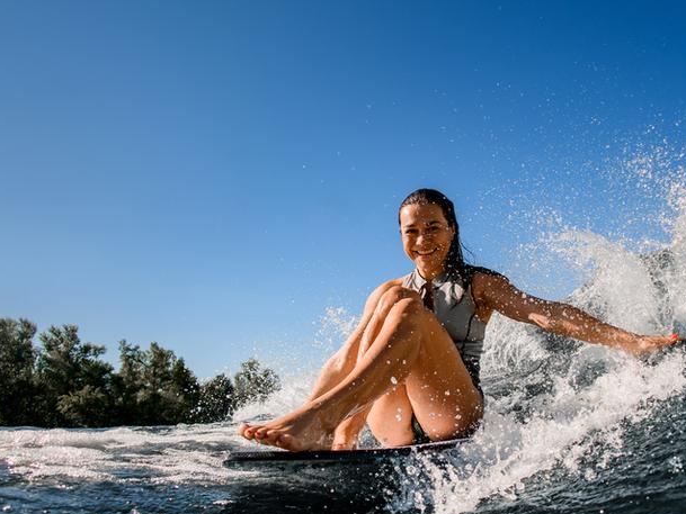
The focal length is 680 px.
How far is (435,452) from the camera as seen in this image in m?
3.42

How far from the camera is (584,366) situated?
5619 millimetres

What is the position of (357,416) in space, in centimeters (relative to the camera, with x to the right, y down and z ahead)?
(10, 99, 416)

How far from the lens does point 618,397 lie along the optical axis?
376cm

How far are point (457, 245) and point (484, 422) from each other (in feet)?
4.18

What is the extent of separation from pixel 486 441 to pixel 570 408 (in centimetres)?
81

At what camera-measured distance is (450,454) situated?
3.37 meters

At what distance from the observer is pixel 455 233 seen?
4.71m

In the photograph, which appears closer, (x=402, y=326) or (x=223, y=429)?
(x=402, y=326)

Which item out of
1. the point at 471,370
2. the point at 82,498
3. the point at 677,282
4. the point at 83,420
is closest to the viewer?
the point at 82,498

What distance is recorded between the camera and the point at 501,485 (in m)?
2.92

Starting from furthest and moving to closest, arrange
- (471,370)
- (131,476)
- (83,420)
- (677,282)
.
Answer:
1. (83,420)
2. (677,282)
3. (471,370)
4. (131,476)

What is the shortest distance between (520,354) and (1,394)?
35.3 meters

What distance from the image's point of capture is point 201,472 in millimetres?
3890

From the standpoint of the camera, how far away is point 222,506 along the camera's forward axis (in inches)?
121

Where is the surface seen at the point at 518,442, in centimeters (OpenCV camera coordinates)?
(92, 97, 341)

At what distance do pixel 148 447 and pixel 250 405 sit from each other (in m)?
4.56

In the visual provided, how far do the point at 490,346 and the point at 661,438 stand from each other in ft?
19.7

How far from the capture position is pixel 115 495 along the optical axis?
10.8ft

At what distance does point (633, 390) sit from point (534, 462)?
1082 mm

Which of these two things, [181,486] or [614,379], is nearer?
[181,486]

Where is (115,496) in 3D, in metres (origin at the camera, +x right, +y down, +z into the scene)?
(-1.06, 1.14, 3.27)

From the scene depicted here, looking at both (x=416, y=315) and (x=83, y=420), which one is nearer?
(x=416, y=315)
